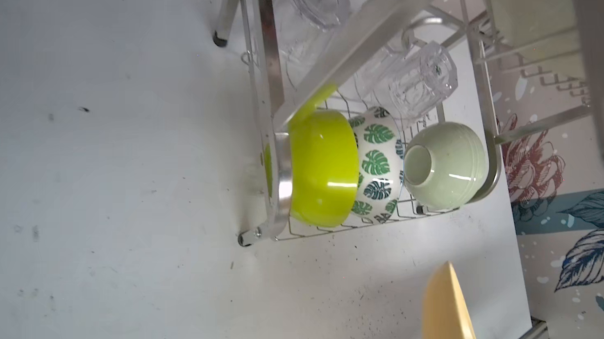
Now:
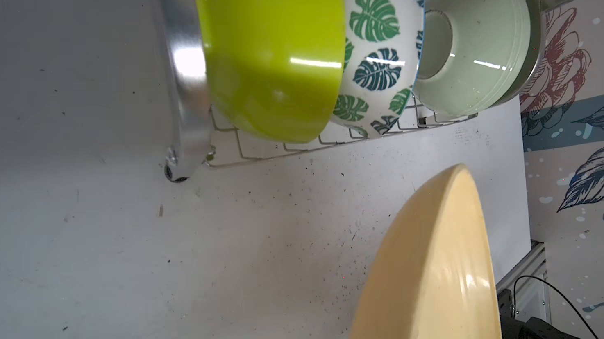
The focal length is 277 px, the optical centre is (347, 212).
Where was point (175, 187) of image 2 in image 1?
[242, 249]
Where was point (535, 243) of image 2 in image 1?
[537, 321]
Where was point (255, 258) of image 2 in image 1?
[287, 305]
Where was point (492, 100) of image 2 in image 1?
[466, 199]
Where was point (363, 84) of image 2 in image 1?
[369, 195]
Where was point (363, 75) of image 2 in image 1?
[369, 191]
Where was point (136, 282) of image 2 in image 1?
[209, 313]
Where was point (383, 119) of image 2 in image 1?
[381, 215]
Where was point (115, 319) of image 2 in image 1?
[193, 338]
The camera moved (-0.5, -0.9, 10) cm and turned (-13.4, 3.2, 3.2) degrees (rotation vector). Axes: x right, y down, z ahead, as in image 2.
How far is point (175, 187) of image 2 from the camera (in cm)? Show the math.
Same point in image 1: (242, 249)
Lens distortion: small
With the camera's turn undone = (242, 249) rotated by (13.4, -3.2, -3.2) degrees = (225, 190)
Disparity in x = 225 - 175 = 50 px
Pixels from centre = 225 - 347 = -122 px
Depth = (focal length * move right - pixels from centre * move ahead) / disparity = (277 * (-0.5) - (-122) * 10) / 50 = (-138.5 - (-1220)) / 50 = 1081.5 / 50 = 21.6 cm
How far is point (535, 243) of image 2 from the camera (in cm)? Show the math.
Same point in image 1: (537, 321)
Lens distortion: small, but non-square pixels can throw off triangulation
Depth ~ 70.3 cm
